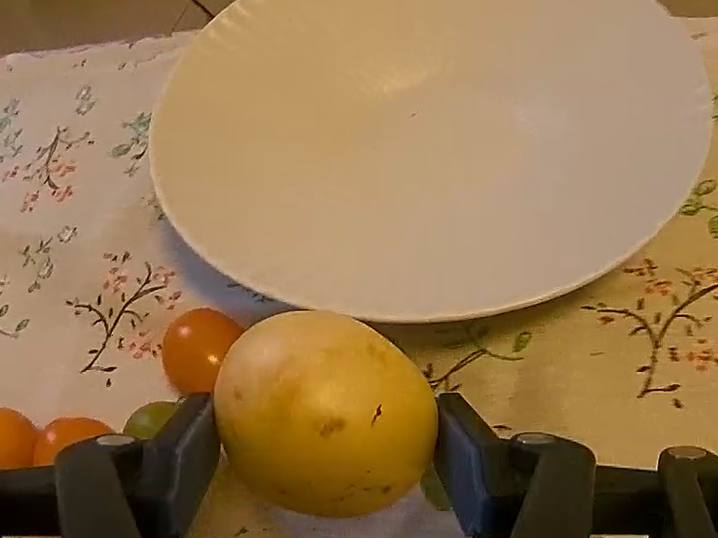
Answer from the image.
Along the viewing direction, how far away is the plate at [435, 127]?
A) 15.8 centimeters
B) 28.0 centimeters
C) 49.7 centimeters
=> B
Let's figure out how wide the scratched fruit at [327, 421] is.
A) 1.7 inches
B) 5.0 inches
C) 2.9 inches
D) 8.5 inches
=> A
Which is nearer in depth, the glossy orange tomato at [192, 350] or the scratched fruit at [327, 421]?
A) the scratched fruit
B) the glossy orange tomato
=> A
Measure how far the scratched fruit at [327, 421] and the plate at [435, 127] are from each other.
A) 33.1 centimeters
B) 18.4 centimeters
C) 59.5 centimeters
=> B
